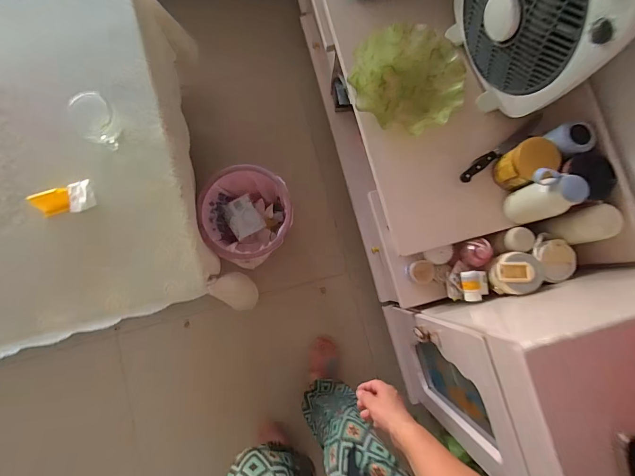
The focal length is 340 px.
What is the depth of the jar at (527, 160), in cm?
68.3
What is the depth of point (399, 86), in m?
0.699
